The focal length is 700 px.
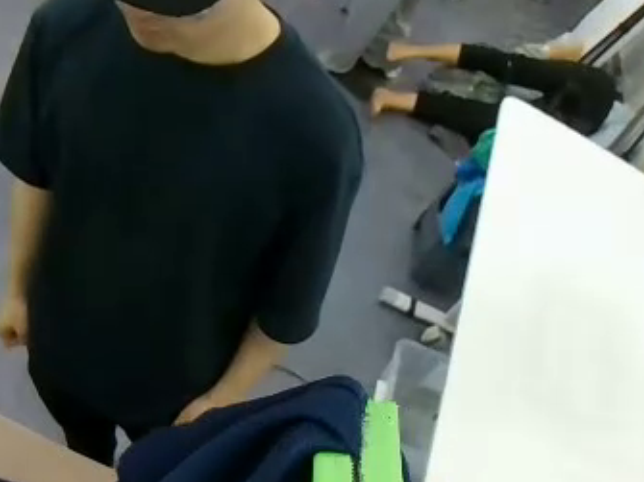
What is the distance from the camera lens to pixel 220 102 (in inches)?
26.43

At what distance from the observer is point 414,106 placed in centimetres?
290.9

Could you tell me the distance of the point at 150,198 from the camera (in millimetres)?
729

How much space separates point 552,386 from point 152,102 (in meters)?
0.870

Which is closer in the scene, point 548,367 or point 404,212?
point 548,367

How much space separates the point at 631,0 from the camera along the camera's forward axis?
10.619ft

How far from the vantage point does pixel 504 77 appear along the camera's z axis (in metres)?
2.863

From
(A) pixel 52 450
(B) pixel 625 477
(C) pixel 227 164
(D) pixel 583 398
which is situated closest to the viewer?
(C) pixel 227 164

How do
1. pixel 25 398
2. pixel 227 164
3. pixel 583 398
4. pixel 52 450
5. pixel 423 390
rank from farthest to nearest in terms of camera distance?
1. pixel 423 390
2. pixel 25 398
3. pixel 583 398
4. pixel 52 450
5. pixel 227 164

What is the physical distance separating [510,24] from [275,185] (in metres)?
3.672

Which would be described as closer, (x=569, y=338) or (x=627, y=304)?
(x=569, y=338)

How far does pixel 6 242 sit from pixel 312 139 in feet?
5.258

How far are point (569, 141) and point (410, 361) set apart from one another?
82.9 centimetres

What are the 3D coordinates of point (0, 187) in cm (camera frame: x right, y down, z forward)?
(-104.3, -18.2, 210.8)

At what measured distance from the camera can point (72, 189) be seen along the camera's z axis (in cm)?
75.5

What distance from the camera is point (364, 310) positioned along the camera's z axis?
2.301 metres

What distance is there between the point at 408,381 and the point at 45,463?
1.437 meters

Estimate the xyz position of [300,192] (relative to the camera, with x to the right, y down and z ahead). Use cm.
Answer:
(-2.3, -5.1, 74.1)

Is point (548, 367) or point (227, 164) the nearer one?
point (227, 164)

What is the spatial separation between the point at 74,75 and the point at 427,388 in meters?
1.702

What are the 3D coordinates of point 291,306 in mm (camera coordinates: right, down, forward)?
(-38, 79, 853)

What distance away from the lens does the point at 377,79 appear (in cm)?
302.4

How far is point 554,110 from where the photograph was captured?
9.163 ft
